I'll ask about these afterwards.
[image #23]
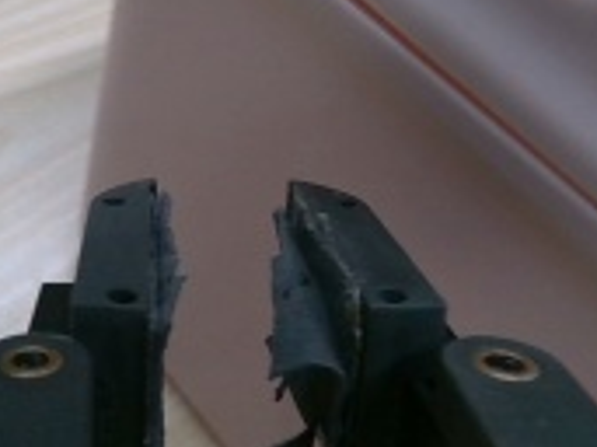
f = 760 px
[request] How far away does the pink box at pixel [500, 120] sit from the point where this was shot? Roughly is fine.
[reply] About 11 cm
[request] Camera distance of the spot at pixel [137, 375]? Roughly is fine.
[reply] About 8 cm
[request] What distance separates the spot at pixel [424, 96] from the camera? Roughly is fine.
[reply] About 12 cm
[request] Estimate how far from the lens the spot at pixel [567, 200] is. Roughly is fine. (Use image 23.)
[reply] About 11 cm
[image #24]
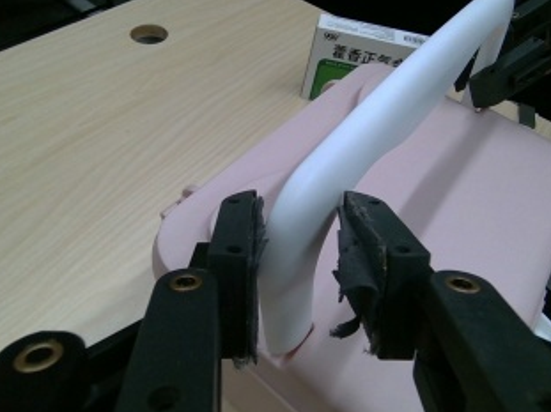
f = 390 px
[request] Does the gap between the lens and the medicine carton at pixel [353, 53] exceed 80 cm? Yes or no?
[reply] No
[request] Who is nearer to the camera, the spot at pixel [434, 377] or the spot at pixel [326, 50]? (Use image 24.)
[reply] The spot at pixel [434, 377]
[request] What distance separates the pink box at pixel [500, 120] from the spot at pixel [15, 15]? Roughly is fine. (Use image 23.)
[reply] About 21 cm
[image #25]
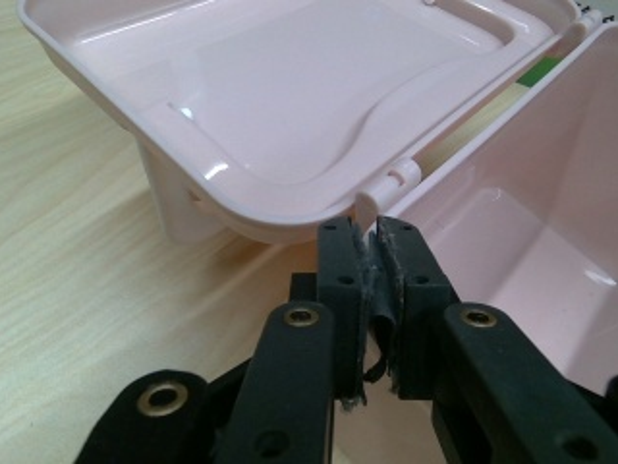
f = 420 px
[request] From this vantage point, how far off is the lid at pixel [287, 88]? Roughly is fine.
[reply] About 18 cm
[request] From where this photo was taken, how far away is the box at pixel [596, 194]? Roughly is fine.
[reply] About 25 cm
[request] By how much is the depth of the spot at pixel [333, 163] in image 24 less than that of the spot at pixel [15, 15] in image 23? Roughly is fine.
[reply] 16 cm
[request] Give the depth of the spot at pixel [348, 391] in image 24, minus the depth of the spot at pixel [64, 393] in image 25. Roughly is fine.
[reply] -5 cm
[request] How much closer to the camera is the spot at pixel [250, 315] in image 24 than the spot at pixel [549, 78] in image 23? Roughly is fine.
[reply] 3 cm
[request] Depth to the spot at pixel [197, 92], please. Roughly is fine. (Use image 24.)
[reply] About 45 cm
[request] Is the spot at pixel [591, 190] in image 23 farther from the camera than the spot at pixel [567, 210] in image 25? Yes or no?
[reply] No
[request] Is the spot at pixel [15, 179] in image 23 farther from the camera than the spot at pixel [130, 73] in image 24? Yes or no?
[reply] No
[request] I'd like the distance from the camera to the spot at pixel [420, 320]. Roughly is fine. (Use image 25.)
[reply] About 8 cm
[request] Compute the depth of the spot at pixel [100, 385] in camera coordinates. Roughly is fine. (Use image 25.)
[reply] About 19 cm
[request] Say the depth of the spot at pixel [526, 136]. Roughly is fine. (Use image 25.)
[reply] About 24 cm
